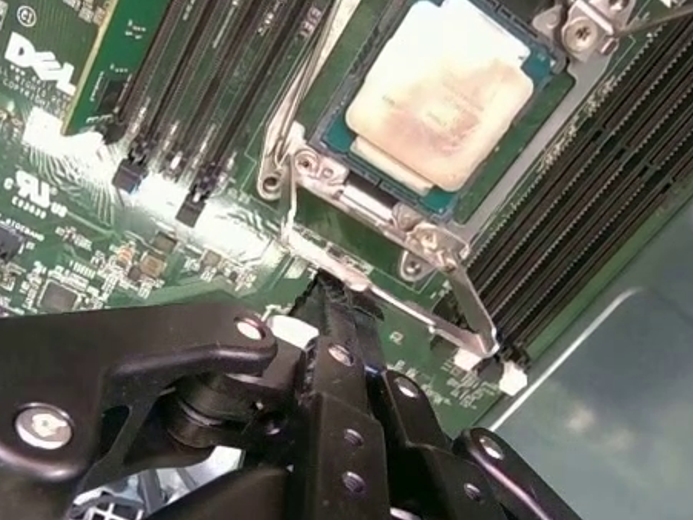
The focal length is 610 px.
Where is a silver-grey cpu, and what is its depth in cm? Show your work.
Position in the image: (441, 88)
Edge pixels: (379, 53), (501, 136)
Span in pixels = sqrt((501 - 379)^2 + (136 - 53)^2) = 148 px
Actual span ≈ 4.3 cm
Depth = focal length * actual span / span in pixels = 610 * 4.3 / 148 = 17.7 cm
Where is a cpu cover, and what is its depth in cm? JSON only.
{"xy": [372, 199], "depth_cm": 19.0}
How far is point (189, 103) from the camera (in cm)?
17.8
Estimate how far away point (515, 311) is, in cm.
21.2
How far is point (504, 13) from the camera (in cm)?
16.4
